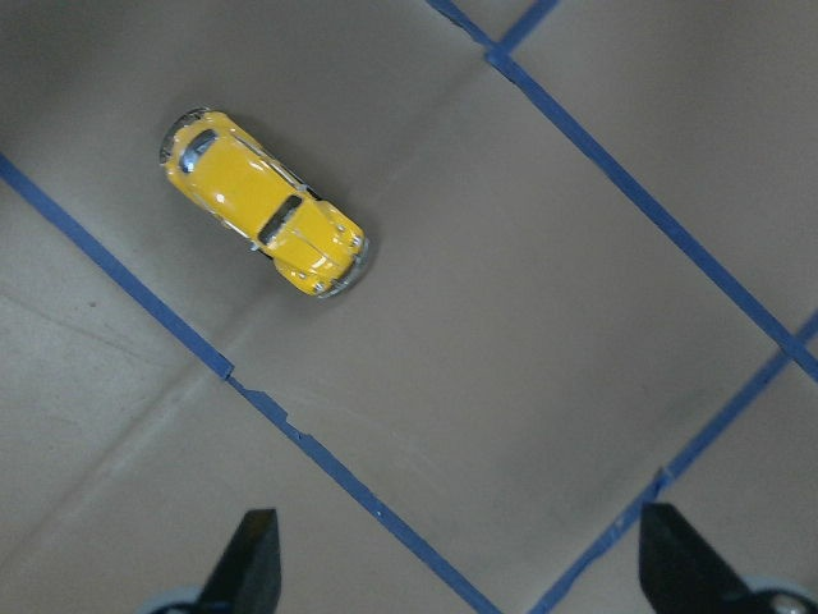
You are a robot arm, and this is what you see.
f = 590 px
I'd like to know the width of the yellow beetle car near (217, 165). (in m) 0.043
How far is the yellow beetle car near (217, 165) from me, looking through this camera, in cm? 30.5
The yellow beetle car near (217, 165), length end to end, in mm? 131
